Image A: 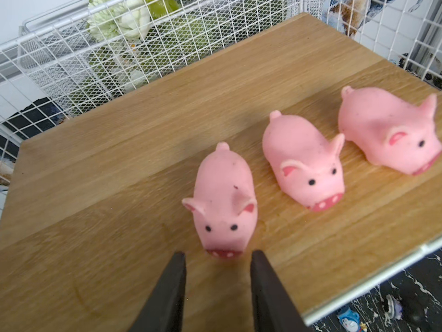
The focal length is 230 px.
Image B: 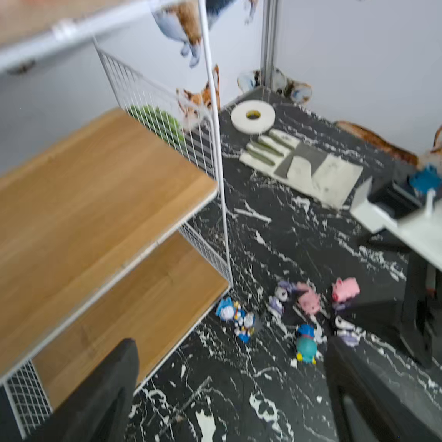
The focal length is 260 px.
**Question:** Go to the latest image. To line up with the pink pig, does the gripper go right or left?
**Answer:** right

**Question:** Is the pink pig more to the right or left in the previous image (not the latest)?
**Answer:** right

